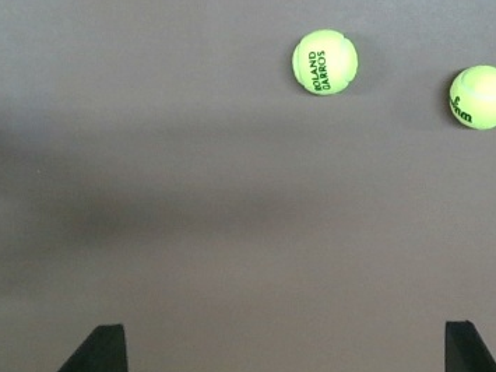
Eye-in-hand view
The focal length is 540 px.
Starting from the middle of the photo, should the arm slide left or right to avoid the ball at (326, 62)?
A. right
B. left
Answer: B. left
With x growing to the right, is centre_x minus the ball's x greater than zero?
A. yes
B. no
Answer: B. no
